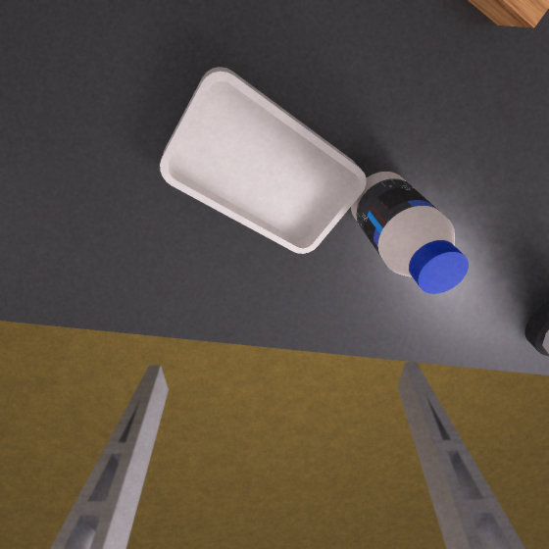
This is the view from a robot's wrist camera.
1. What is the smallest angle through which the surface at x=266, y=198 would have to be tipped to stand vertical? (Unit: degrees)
90
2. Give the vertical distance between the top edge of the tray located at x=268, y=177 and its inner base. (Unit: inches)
0.5
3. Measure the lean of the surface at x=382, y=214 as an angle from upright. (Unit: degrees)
0
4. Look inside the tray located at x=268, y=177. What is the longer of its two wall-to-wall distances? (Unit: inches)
4.7
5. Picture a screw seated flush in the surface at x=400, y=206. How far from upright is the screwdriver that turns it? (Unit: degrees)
90
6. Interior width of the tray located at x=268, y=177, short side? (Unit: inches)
2.7
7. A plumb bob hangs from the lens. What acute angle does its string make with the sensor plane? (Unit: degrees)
53
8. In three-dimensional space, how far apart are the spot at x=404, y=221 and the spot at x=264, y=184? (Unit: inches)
4.0
